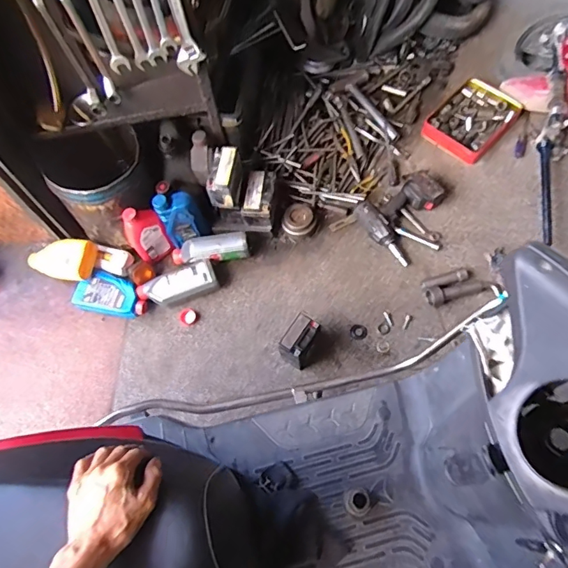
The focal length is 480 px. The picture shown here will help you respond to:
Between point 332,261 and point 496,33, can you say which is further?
point 496,33

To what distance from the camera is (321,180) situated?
154.7 cm

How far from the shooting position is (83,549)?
0.477m

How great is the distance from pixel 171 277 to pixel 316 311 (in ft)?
1.422

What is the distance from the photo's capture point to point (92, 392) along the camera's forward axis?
4.445 feet

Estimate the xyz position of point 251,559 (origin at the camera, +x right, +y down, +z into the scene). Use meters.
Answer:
(-0.039, 0.331, 0.581)

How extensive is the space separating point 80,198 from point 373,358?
884mm

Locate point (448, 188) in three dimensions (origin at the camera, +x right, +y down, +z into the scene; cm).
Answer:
(52.0, -30.0, 152.2)

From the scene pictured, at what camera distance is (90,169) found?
1.367 m

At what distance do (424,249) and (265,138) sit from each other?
2.044 ft

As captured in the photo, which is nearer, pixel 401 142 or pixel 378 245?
pixel 378 245

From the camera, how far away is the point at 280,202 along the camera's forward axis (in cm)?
154.7

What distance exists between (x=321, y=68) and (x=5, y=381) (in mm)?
1407

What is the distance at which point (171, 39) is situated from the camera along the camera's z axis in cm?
107.0

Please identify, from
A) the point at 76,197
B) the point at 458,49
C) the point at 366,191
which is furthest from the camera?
the point at 458,49

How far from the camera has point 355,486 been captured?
34.78 inches

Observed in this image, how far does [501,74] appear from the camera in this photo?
1.658 metres

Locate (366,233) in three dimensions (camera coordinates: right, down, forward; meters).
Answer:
(0.250, -0.154, 1.463)

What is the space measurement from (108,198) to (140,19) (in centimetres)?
44.9

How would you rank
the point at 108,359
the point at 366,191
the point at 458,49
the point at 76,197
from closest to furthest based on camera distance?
1. the point at 76,197
2. the point at 108,359
3. the point at 366,191
4. the point at 458,49

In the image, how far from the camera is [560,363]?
1.353ft

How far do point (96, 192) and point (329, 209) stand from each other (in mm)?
679
